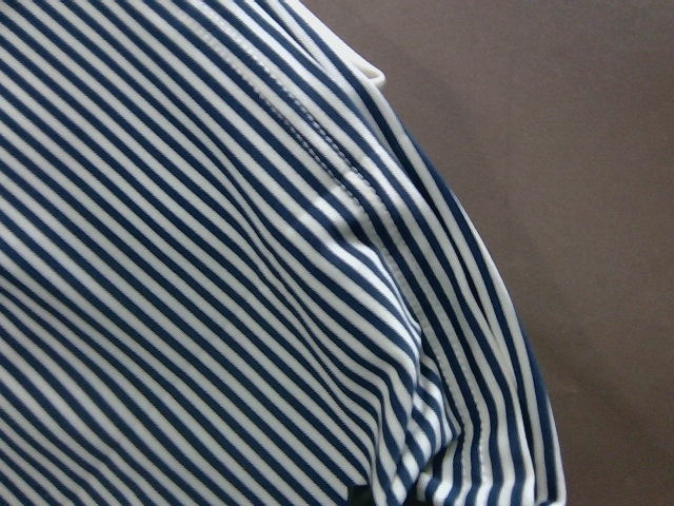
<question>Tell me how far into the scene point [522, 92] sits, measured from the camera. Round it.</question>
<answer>7 in or so.</answer>
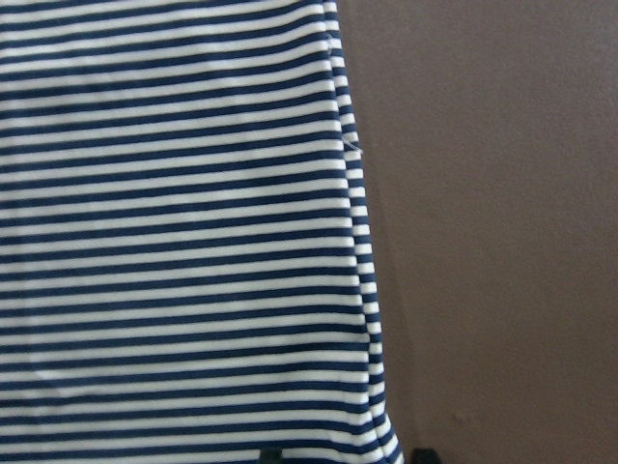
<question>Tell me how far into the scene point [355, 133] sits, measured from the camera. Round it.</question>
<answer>6 in or so.</answer>
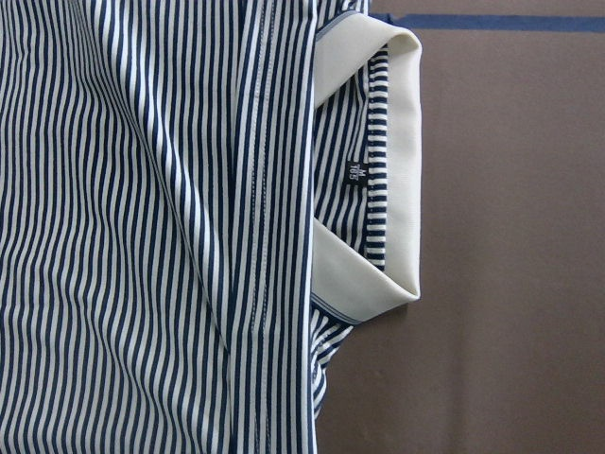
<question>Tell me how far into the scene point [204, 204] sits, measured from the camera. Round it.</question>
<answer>11 in or so.</answer>
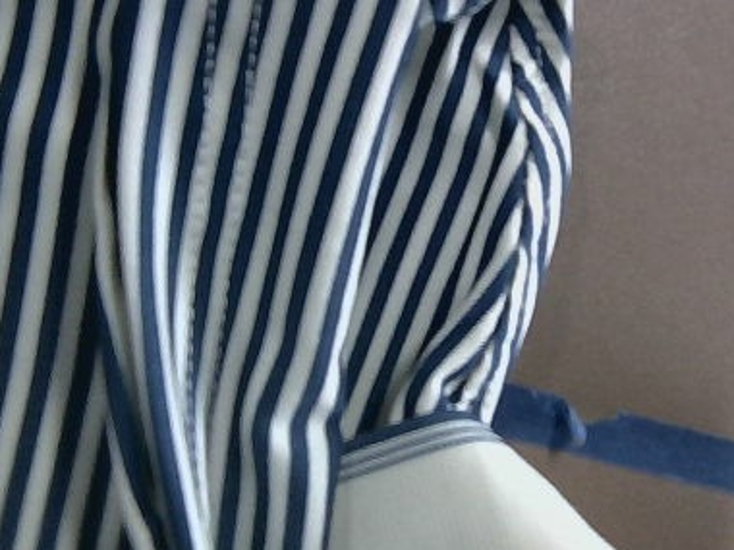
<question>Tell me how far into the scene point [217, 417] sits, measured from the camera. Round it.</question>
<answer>6 in or so.</answer>
